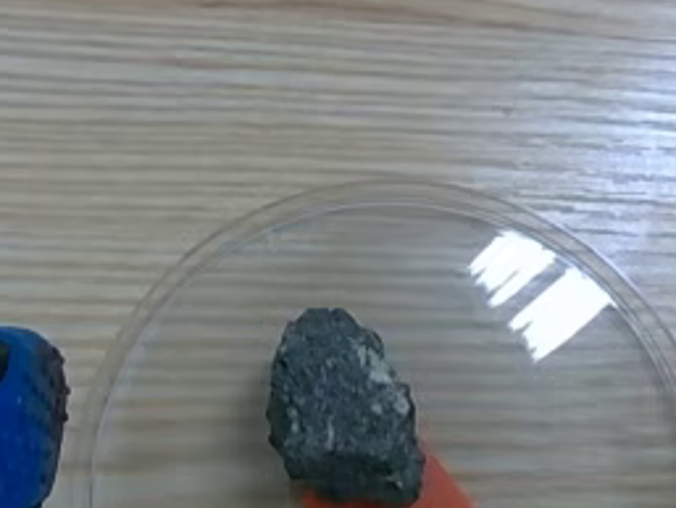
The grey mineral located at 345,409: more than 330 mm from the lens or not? No
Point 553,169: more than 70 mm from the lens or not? Yes
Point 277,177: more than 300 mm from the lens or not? No
